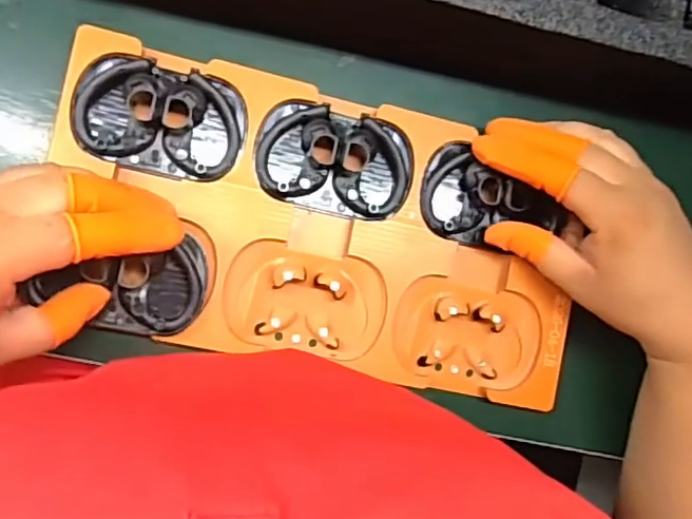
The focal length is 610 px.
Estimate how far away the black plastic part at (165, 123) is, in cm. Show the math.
Opposite edges: (72, 96), (244, 138)
True size ≈ 9.6 cm
Apparent size = √((244 − 72)² + (138 − 96)²) = 177 px
Distance from the camera = focal length × true size / apparent size = 610 × 9.6 / 177 = 33.1 cm
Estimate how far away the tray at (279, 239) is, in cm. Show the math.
Opposite edges: (53, 161), (558, 289)
True size ≈ 29.4 cm
Apparent size = √((558 − 53)² + (289 − 161)²) = 521 px
Distance from the camera = focal length × true size / apparent size = 610 × 29.4 / 521 = 34.4 cm
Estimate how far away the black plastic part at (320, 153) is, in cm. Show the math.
Opposite edges: (257, 142), (412, 179)
True size ≈ 9.1 cm
Apparent size = √((412 − 257)² + (179 − 142)²) = 159 px
Distance from the camera = focal length × true size / apparent size = 610 × 9.1 / 159 = 34.9 cm
